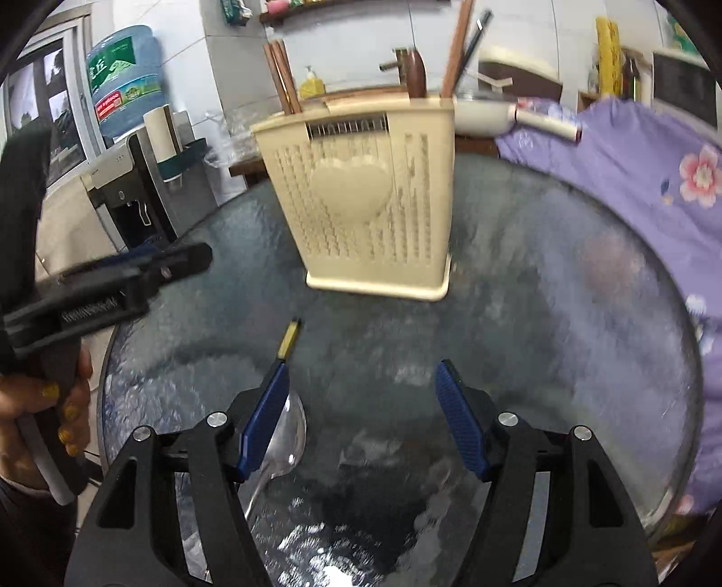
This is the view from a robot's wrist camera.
[request] How far back from the metal spoon seen at [282, 440] is the point at [400, 89] along the optical axis? Round it. Don't use digits.
[reply] Forty-five centimetres
[request] Need depth of the point at [583, 207] from the camera. Round it. Don't use digits.
[reply] Thirty-two centimetres
[request] what depth is the gold-tipped chopstick seen at [289, 339] at
Round it. Don't use digits.
[reply] Twenty-one centimetres
[request] Distance between the gold-tipped chopstick seen at [289, 339] and the point at [414, 263] please
Round it. Don't use digits.
[reply] Twelve centimetres
